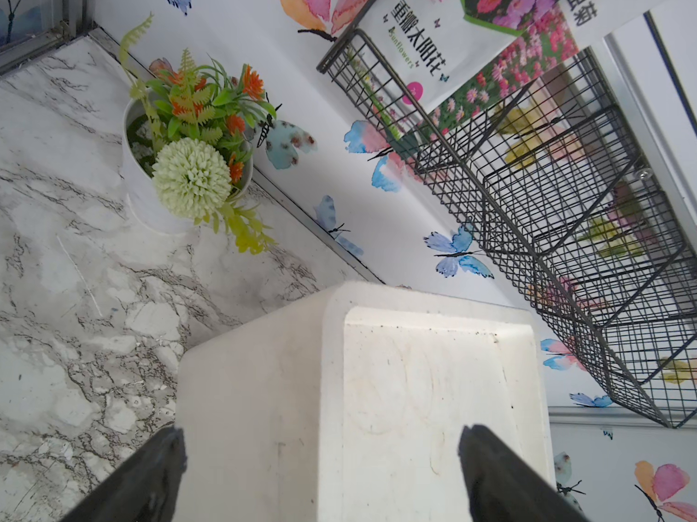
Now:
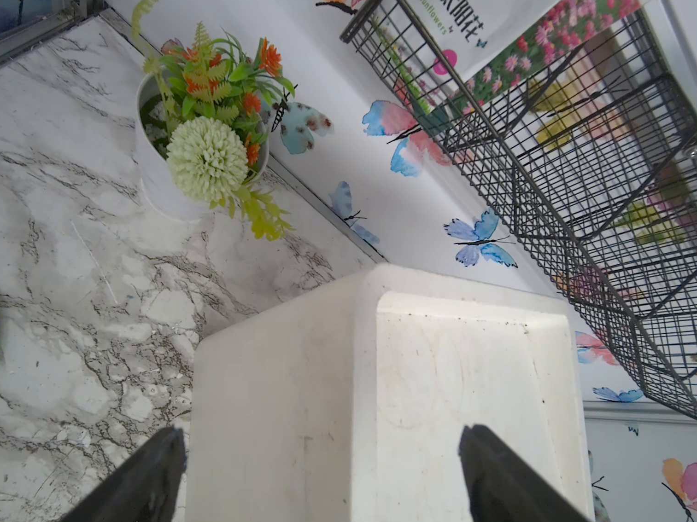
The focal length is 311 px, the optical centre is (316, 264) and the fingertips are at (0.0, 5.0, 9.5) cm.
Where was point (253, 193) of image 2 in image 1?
[236, 209]
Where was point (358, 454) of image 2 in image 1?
[325, 458]
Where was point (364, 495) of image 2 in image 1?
[330, 496]
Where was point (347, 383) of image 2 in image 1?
[315, 391]
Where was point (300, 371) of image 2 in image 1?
[275, 381]
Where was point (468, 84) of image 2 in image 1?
[433, 114]
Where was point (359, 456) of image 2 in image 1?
[325, 460]
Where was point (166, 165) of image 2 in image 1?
[151, 183]
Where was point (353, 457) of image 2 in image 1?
[319, 460]
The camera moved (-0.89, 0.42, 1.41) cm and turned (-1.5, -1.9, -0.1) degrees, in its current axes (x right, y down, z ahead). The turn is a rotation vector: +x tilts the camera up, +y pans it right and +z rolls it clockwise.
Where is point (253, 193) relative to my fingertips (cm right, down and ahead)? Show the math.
In image 1: (236, 209)
Lens distortion: small
With the camera's turn undone = (236, 209) rotated by (1.5, 1.9, 0.1) degrees = (247, 201)
Parallax in y = 201 − 193 = 8 px, too small to triangulate
Estimated depth ≈ 30.7 cm
Right of the camera ≈ -6.3 cm
Down from the camera ≈ -6.6 cm
From the fingertips = (right, down, depth) − fingertips = (-6.3, -6.6, 30.7) − (0.0, 5.0, 9.5) = (-6.3, -11.6, 21.2) cm
Is that point where the fingertips would close? no
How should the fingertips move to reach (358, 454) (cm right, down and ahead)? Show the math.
In image 1: (325, 458)
Lens distortion: small
With the camera's turn undone = (325, 458) rotated by (1.5, 1.9, 0.1) degrees = (335, 447)
Parallax in x = 335 − 358 = -23 px
Pixels from centre = 335 − 316 = 19 px
Depth = (focal length × move right − pixels from centre × move ahead) ÷ parallax = (311 × (-0.89) − 19 × 1.41) ÷ (-23) = (-276.79 − 26.79) ÷ (-23) = -303.58 ÷ (-23) = 13.2 cm
Right of the camera ≈ 1.8 cm
Down from the camera ≈ 7.6 cm
From the fingertips = (right, down, depth) − fingertips = (1.8, 7.6, 13.2) − (0.0, 5.0, 9.5) = (1.8, 2.6, 3.7) cm
Is that point where the fingertips would close? no
